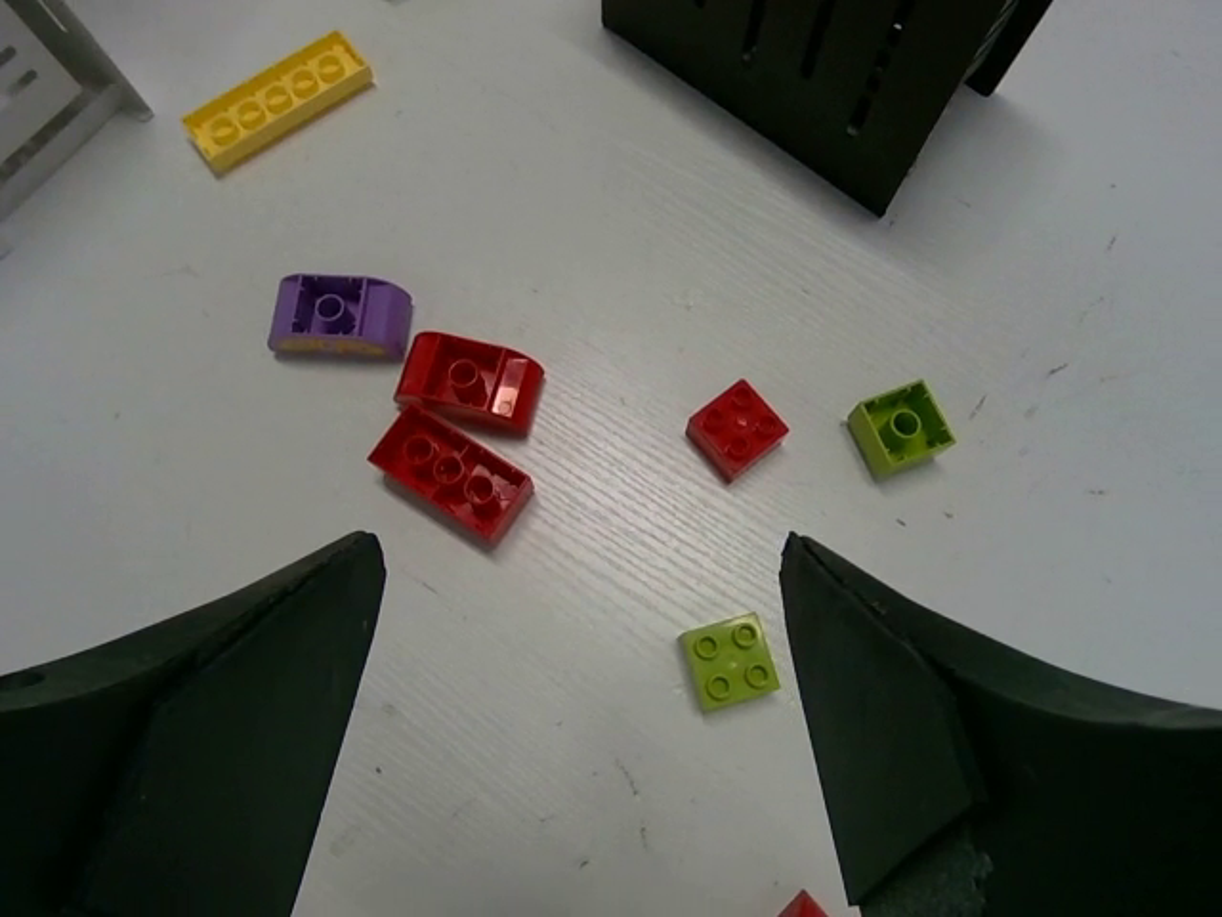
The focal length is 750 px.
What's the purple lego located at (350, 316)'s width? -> 36mm
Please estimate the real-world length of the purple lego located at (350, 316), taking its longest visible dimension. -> 60mm
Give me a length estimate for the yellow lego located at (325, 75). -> 97mm
